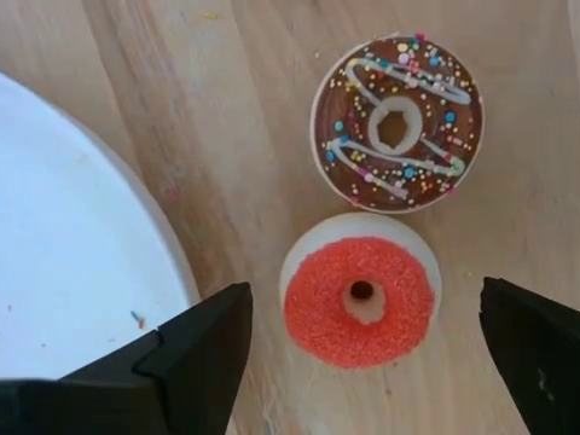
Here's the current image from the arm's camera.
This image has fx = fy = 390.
1. Euclidean distance, fingertips → the white plate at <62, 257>?
109 millimeters.
2. Are my fingertips within 7.5 millimeters of the tiny red donut at <352, 344>?
No.
3. In this image, is the tiny brown donut at <398, 119> less than 73 millimeters from the tips of the fingers?
Yes.
